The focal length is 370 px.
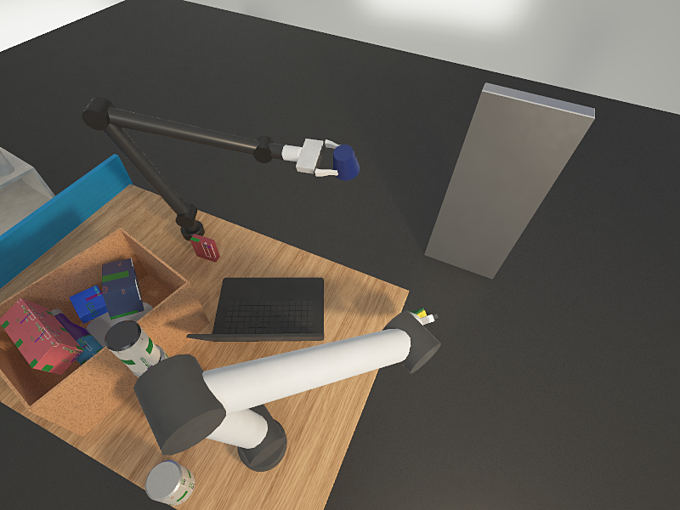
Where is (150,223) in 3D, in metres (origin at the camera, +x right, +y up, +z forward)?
(-0.698, 0.114, 1.360)

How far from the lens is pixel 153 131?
1014 mm

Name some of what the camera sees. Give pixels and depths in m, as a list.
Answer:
- can [169, 483]: 0.771 m
- box [121, 288]: 0.891 m

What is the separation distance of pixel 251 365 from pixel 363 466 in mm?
1427

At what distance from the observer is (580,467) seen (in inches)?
68.81

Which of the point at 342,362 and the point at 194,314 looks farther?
the point at 194,314

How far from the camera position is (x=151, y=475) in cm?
77.8

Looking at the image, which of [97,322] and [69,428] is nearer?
[69,428]

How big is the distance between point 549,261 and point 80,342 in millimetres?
2627

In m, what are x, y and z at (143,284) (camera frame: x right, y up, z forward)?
(-0.634, -0.095, 1.194)

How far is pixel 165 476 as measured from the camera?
30.62 inches

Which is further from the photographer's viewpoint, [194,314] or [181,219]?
[181,219]

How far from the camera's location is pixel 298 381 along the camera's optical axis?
591mm

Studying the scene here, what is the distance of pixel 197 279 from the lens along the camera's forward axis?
1.218 metres

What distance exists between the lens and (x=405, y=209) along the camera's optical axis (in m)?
2.781

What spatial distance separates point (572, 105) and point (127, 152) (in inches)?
66.41

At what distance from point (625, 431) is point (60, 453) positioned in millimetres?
2717

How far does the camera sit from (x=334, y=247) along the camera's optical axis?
8.275 feet
